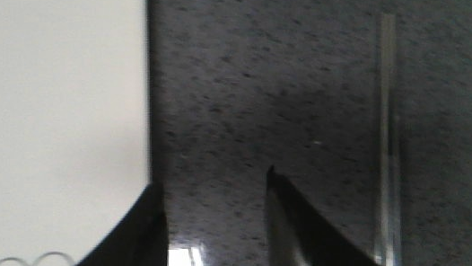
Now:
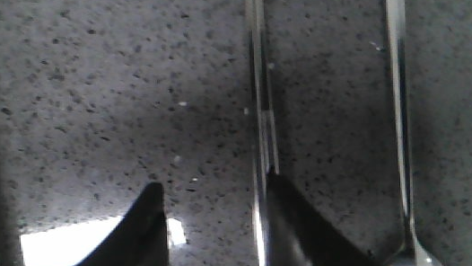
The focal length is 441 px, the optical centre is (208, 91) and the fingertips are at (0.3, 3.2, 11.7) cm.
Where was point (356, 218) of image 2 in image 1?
[462, 259]
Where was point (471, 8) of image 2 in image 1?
out of view
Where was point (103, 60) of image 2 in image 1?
[254, 100]
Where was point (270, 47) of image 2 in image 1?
[397, 102]
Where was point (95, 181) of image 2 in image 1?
[237, 200]
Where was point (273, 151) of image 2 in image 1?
[393, 192]
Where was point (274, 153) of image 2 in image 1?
[394, 193]
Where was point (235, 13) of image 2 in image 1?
[369, 70]
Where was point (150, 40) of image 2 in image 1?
[294, 87]
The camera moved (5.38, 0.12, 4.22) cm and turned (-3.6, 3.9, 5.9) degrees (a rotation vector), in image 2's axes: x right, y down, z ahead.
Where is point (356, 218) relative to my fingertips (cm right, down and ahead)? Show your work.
Same point in image 1: (462, 259)
Lens distortion: small
With the camera's turn undone = (462, 259) rotated by (3.6, -3.9, -5.9) degrees = (433, 199)
Disparity in x = 433 - 356 = 77 px
Pixels from centre = 433 - 208 = 225 px
Depth = (focal length * move right - pixels from centre * move ahead) / disparity = (441 * 5.38 - 225 * 4.22) / 77 = (2372.58 - 949.5) / 77 = 1423.08 / 77 = 18.5 cm
Right of the camera = (x - centre x) * depth / focal length = (356 - 208) * 18.5 / 441 = 6.2 cm
Down from the camera = (y - centre y) * depth / focal length = (218 - 91) * 18.5 / 441 = 5.3 cm
From the fingertips = (right, down, depth) - fingertips = (6.2, 5.3, 18.5) - (0.3, 3.2, 11.7) = (5.9, 2.1, 6.8) cm
Between the fingers? no
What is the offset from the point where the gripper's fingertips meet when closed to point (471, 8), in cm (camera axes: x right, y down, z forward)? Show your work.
Same point in image 1: out of view, so can't triangulate
Estimated depth: about 19.5 cm
Right of the camera = (x - centre x) * depth / focal length = (471 - 208) * 19.5 / 441 = 11.6 cm
Down from the camera = (y - centre y) * depth / focal length = (8 - 91) * 19.5 / 441 = -3.7 cm
From the fingertips = (right, down, depth) - fingertips = (11.6, -3.7, 19.5) - (0.3, 3.2, 11.7) = (11.3, -6.9, 7.8) cm
Between the fingers? no
